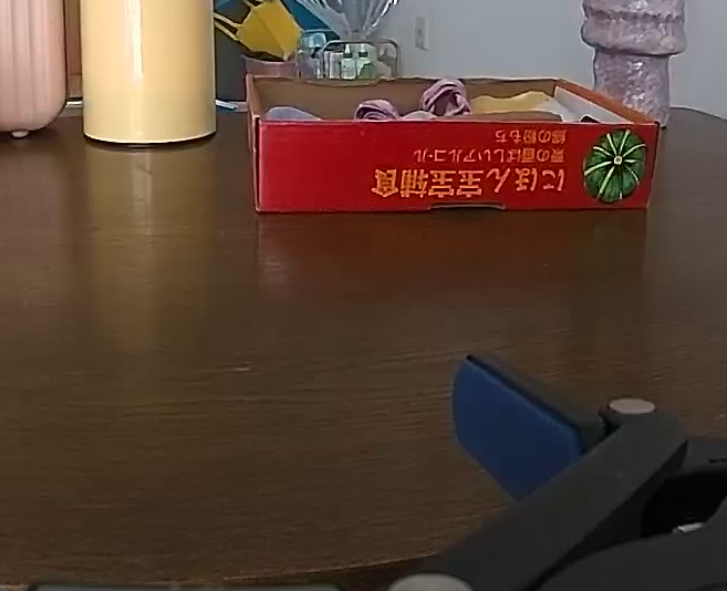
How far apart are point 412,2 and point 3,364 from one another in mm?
2168

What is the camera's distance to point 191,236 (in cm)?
55.9

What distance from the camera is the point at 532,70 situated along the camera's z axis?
66.40 inches

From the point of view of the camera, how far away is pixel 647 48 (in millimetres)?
931

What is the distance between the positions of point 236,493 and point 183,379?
92 millimetres

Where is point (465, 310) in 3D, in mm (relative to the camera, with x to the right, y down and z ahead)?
(57, 9, 465)

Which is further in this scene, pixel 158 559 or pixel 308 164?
pixel 308 164

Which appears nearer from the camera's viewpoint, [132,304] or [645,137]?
[132,304]

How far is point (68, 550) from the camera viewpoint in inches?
10.19

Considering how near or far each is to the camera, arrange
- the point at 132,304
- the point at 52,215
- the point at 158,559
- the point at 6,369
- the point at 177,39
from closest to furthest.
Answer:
1. the point at 158,559
2. the point at 6,369
3. the point at 132,304
4. the point at 52,215
5. the point at 177,39

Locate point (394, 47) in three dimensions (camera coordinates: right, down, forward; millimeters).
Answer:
(108, -757, 2476)

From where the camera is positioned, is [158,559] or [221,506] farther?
[221,506]

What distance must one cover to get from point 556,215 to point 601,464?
0.564 metres

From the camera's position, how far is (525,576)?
0.070m

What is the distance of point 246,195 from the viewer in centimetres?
64.8

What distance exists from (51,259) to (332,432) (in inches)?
10.05

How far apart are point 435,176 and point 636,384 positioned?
27.6 cm

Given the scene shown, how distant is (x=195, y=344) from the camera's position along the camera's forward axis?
40.9 cm

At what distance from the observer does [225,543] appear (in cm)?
27.3

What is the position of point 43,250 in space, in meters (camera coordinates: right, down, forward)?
(-0.207, -0.026, 0.511)

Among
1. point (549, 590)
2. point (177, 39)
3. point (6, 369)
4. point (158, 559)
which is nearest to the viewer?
point (549, 590)

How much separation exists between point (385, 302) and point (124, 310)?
0.146 meters

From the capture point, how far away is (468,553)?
2.89 inches
